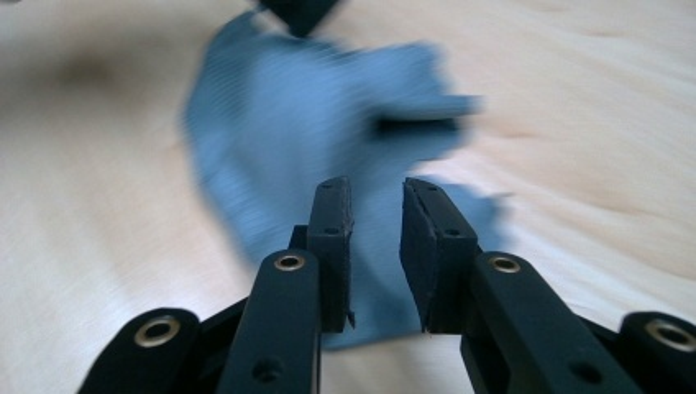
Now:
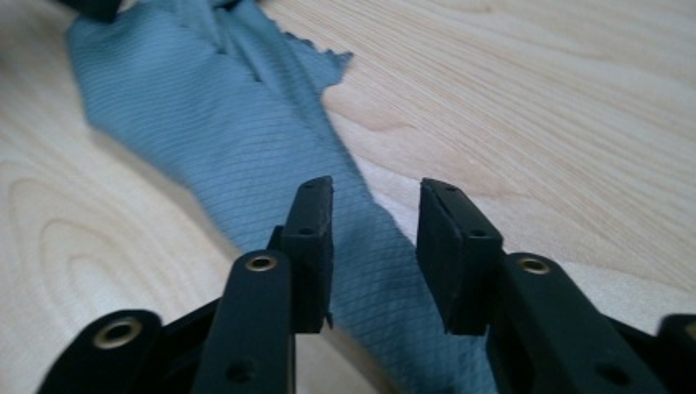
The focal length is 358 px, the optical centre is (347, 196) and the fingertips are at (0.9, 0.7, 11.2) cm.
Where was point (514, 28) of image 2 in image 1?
[634, 55]
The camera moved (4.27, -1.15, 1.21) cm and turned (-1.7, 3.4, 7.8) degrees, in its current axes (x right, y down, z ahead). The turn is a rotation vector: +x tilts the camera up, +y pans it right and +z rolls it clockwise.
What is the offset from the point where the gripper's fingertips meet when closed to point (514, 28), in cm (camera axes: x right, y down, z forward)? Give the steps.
In image 1: (634, 55)
Lens distortion: small
With the camera's turn undone = (634, 55) rotated by (1.7, -3.4, -7.8) degrees = (583, 14)
Shift in x = 583 - 514 = 69 px
Pixels from centre = 583 - 347 = 236 px
Depth = (focal length * move right - pixels from centre * move ahead) / shift = (358 * 4.27 - 236 * 1.21) / 69 = (1528.66 - 285.56) / 69 = 1243.1 / 69 = 18.0 cm
Right of the camera = (x - centre x) * depth / focal length = (514 - 347) * 18.0 / 358 = 8.4 cm
Down from the camera = (y - centre y) * depth / focal length = (28 - 196) * 18.0 / 358 = -8.4 cm
From the fingertips = (right, down, depth) - fingertips = (8.4, -8.4, 18.0) - (0.9, 0.7, 11.2) = (7.5, -9.1, 6.8) cm
Between the fingers? no
